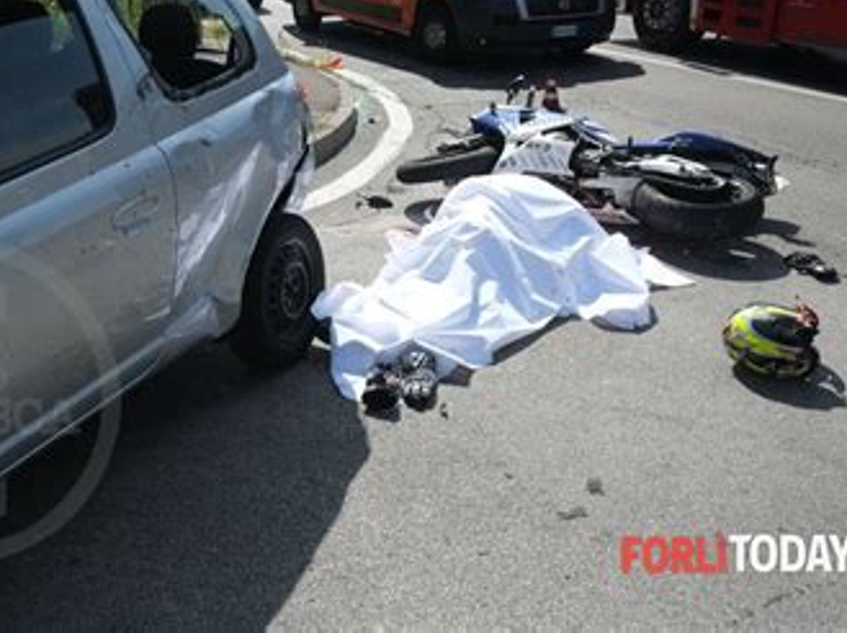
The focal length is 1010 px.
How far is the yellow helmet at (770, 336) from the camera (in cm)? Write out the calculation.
Edges: (721, 334), (819, 334)
Actual size ≈ 38.6 cm
Size in pixels = 819 − 721 = 98 px
Depth = focal length × actual size ÷ size in pixels = 1010 × 38.6 ÷ 98 = 397.8 cm
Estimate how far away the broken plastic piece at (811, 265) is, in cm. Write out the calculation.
Edges: (783, 257), (839, 279)
Actual size ≈ 31.7 cm
Size in pixels = √((839 − 783)² + (279 − 257)²) = 60 px
Depth = focal length × actual size ÷ size in pixels = 1010 × 31.7 ÷ 60 = 533.6 cm
